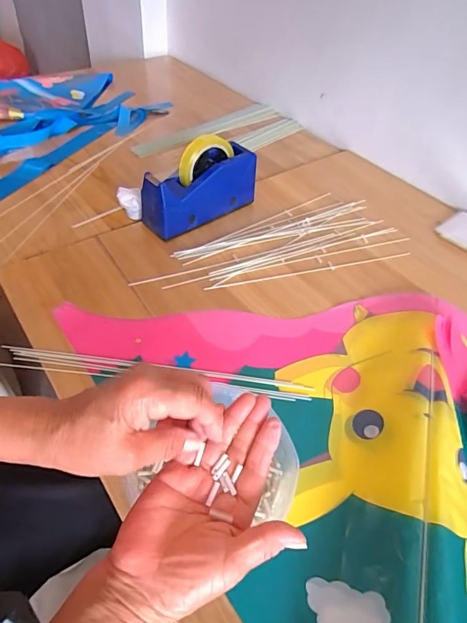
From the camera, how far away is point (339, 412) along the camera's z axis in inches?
18.34

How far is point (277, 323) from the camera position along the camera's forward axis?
1.814ft

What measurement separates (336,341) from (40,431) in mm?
392

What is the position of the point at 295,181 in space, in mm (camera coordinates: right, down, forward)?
(126, -265, 815)

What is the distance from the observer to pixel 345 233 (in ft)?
2.296

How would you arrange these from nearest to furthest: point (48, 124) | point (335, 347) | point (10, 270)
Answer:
point (335, 347) → point (10, 270) → point (48, 124)

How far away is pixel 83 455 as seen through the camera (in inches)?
9.85

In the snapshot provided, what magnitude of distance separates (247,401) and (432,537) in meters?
0.202

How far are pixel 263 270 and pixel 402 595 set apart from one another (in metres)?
0.431

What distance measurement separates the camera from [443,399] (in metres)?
0.448

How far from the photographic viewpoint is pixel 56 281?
578 millimetres

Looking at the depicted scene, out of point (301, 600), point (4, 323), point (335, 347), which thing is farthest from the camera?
point (4, 323)

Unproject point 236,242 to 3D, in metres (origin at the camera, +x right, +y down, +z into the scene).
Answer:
(0.005, -0.115, 0.664)

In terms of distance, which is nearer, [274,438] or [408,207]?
[274,438]

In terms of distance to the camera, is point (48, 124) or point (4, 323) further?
point (4, 323)

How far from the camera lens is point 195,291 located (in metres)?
0.583

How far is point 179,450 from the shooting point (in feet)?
0.928

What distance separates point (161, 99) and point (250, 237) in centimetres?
61.4

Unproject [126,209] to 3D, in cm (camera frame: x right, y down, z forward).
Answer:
(-18.9, -18.0, 70.5)

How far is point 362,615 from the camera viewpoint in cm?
31.6

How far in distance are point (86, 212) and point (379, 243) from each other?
51.8 cm

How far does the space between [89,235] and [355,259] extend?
443mm

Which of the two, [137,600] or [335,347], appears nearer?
[137,600]
